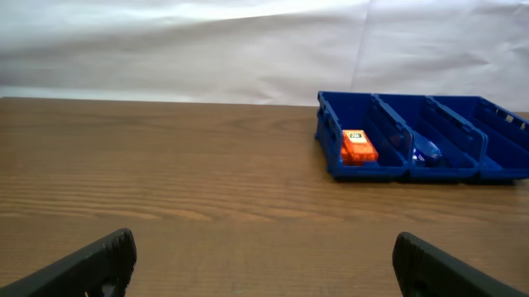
What is the projected distance from the fingertips to the orange pack along the approach direction? Roughly is fine.
Approx. 27 cm.
What left-right shift would put the TCP in line with the orange pack? Roughly is fine.
12 cm to the right.
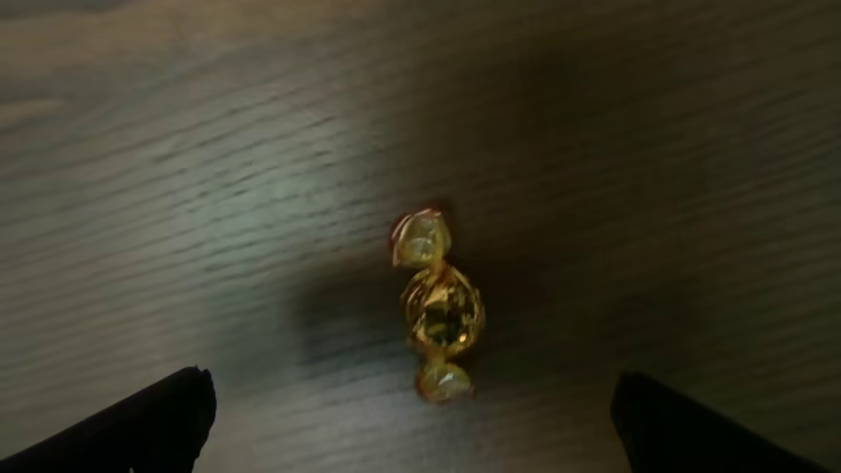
What is the projected distance from the fingertips to the gold-wrapped candy at (442, 301) along the approach direction? Roughly is fine.
Approx. 2 cm.
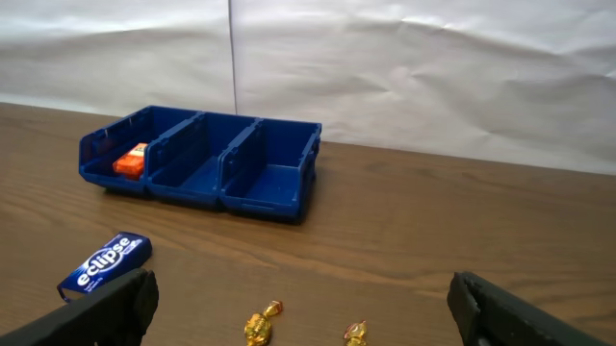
What is the projected distance from the fingertips to the blue candy pack at (125, 253) along the approach direction? Roughly is fine.
Approx. 15 cm.
